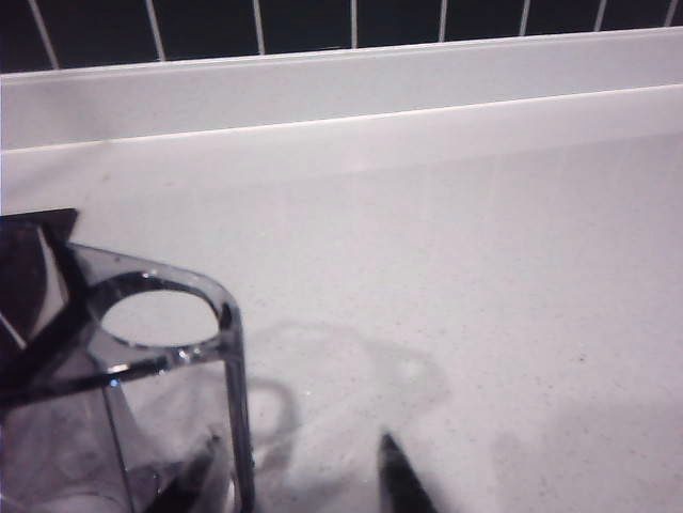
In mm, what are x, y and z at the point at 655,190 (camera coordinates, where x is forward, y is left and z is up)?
(325, -205, 43)

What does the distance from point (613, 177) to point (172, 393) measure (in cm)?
31.3

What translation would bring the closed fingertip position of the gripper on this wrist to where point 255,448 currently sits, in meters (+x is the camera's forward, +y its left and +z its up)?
(0.080, 0.024, -0.033)

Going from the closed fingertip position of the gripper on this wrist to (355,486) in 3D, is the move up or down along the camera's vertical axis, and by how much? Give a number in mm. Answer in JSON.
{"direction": "down", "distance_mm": 41}

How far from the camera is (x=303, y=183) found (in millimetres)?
340

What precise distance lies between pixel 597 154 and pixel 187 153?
1.032 ft

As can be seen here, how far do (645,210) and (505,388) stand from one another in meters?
0.18

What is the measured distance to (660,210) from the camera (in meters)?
0.30

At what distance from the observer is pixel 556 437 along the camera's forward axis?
178mm

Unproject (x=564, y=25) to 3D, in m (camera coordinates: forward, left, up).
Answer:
(0.440, -0.195, 0.207)

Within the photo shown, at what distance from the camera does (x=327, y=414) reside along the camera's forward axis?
187 millimetres

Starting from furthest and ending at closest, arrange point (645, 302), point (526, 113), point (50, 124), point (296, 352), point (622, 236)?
1. point (526, 113)
2. point (50, 124)
3. point (622, 236)
4. point (645, 302)
5. point (296, 352)

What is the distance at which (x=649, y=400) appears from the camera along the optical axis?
19.0 cm

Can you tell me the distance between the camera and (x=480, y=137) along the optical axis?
0.40m

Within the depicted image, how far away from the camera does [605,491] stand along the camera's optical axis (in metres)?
0.16

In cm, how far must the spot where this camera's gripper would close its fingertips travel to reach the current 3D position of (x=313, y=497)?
7.9

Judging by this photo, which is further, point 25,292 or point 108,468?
point 25,292

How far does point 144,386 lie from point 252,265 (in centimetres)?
8.7

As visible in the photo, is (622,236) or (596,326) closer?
(596,326)

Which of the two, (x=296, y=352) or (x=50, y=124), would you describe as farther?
(x=50, y=124)

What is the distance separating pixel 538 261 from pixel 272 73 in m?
0.26

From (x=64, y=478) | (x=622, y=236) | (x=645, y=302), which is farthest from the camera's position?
(x=622, y=236)

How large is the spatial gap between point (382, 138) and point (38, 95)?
262mm

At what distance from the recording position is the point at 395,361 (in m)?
0.21

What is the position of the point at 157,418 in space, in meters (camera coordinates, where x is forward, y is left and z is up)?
(0.186, 0.073, -0.062)

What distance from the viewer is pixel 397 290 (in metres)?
0.25

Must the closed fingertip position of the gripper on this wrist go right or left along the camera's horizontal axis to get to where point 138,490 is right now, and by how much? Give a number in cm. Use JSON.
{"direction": "left", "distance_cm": 6.1}
